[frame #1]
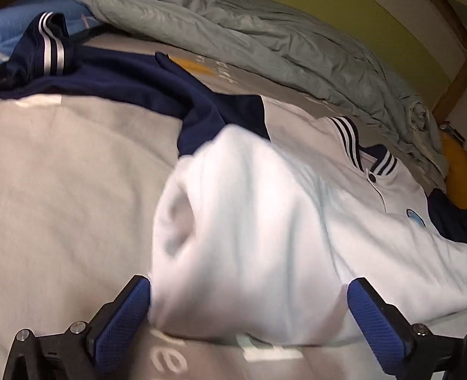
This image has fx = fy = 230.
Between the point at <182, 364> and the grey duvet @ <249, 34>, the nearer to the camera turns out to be the point at <182, 364>.
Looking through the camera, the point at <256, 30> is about 0.51 meters away.
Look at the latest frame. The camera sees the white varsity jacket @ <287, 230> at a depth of 0.10 meters.
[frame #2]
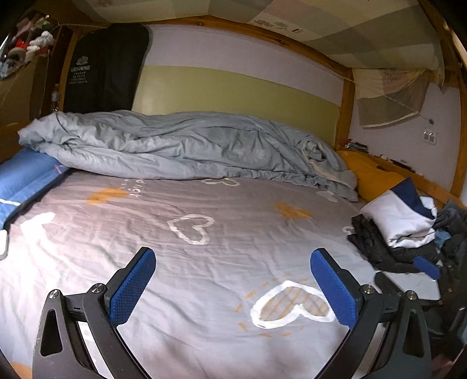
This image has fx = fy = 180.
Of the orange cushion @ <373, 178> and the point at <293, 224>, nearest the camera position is the point at <293, 224>.
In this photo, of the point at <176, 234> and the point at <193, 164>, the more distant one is the point at <193, 164>.
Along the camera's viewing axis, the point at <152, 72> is 0.83 meters out.
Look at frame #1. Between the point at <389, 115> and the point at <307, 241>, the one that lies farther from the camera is the point at <389, 115>.
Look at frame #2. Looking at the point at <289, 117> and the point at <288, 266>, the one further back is the point at <289, 117>.
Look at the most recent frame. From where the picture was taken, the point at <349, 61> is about 0.85 meters away.
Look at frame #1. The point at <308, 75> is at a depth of 0.59 meters.
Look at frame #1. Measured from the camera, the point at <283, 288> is 0.10 meters away.
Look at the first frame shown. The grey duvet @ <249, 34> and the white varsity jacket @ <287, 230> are 0.60 meters apart.
